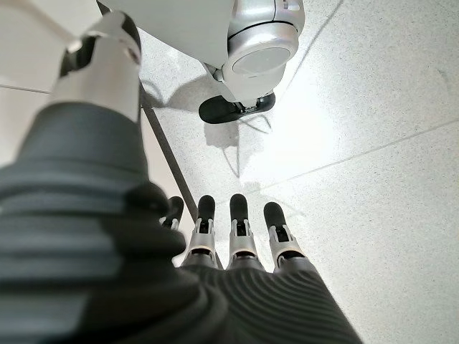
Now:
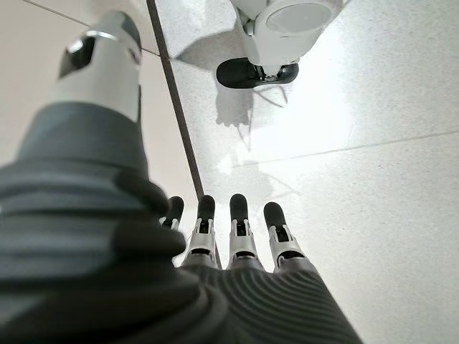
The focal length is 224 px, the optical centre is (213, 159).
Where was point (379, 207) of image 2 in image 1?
[386, 214]
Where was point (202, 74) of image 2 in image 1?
[185, 116]
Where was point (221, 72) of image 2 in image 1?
[203, 110]
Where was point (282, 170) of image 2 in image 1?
[281, 193]
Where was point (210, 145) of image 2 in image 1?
[205, 180]
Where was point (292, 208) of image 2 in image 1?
[299, 231]
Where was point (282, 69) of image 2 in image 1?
[259, 100]
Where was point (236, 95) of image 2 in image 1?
[221, 129]
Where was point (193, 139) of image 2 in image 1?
[187, 178]
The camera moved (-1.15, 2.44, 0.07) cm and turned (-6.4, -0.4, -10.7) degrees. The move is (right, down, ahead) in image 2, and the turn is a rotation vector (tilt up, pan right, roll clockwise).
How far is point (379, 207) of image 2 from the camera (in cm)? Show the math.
In image 1: (386, 214)
Lens distortion: too large to triangulate
Depth ≈ 54.1 cm
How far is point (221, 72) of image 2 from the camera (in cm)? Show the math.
In image 1: (203, 110)
Lens distortion: small
Corrected for the turn = (203, 110) rotated by (6.4, 0.4, 10.7) degrees = (216, 82)
Shift in y = 82 − 72 = 10 px
Pixels from centre = 82 − 159 = -77 px
Depth = (focal length × move down − pixels from centre × move ahead) ÷ shift = (224 × 2.44 − (-77) × 0.07) ÷ 10 = (546.56 − (-5.39)) ÷ 10 = 551.95 ÷ 10 = 55.2 cm
